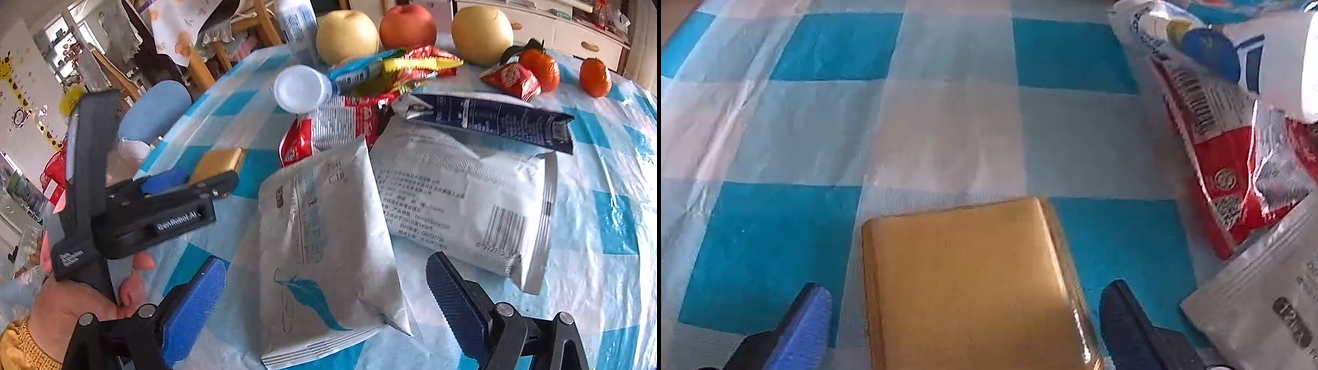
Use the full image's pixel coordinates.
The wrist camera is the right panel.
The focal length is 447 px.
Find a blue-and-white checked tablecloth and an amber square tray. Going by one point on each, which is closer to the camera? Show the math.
Blue-and-white checked tablecloth: pixel (794, 43), depth: about 20.3 cm
Amber square tray: pixel (978, 307), depth: about 11.5 cm
Comparison: 11.5 < 20.3
Closer to the camera: amber square tray
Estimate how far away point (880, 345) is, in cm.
11.0
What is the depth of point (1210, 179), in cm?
13.8
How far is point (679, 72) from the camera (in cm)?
18.8
